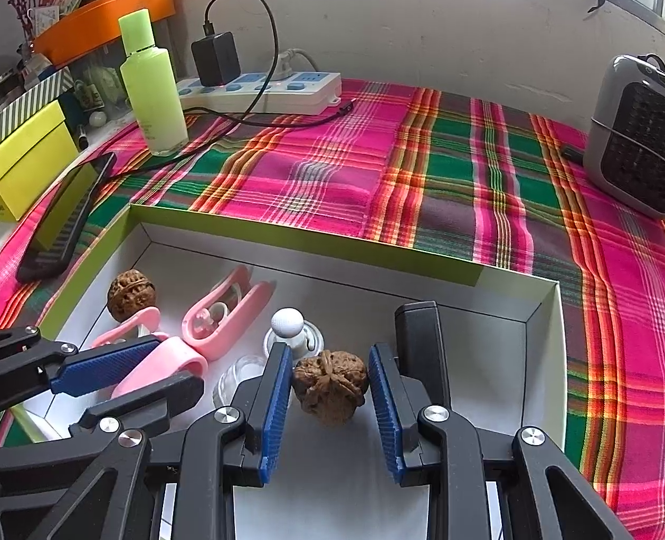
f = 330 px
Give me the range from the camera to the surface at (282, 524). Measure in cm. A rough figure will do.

Roughly 10 cm.

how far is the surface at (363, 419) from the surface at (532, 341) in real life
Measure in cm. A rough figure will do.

Roughly 9 cm.

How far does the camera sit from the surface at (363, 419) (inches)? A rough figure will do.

Roughly 5 in.

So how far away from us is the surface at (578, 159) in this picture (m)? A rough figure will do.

Roughly 0.24 m.

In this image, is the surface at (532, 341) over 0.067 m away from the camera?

Yes.

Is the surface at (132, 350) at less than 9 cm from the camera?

No.

